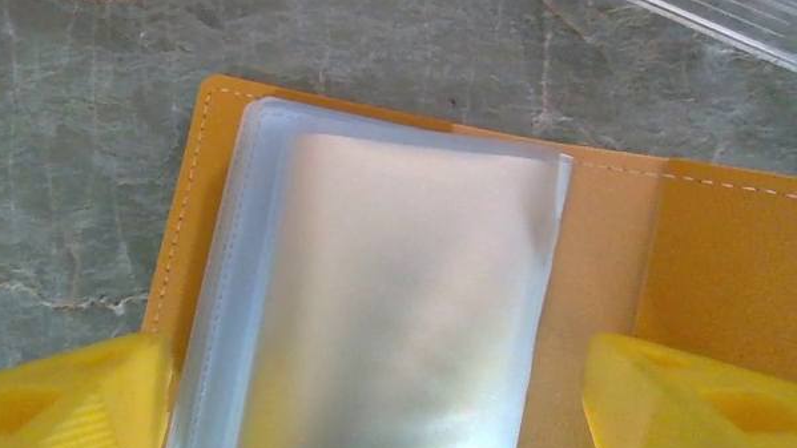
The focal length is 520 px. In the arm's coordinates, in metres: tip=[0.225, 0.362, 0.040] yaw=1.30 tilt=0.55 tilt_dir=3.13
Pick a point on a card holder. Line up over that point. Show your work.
Card holder: pixel (611, 234)
Going straight down, the gripper lands at: (378, 358)
Offset right in the image ≈ 0.046 m
Offset up in the image ≈ 0.021 m
Image right, in the arm's axes = (cos(yaw), sin(yaw)) = (cos(1.30), sin(1.30)) = (0.267, 0.964)
Image up, in the arm's axes = (-sin(yaw), cos(yaw)) = (-0.964, 0.267)
Move = offset right × image right + offset up × image up = 0.046 × (0.267, 0.964) + 0.021 × (-0.964, 0.267) = (-0.008, 0.050) m
Target = tip + move = (0.225, 0.362) + (-0.008, 0.050) = (0.217, 0.412) m
Distance to move = √((-0.008)² + 0.050²) = 0.051 m
Lined up to begin with (within 0.02 m)? 0.051 ≥ 0.02, so no
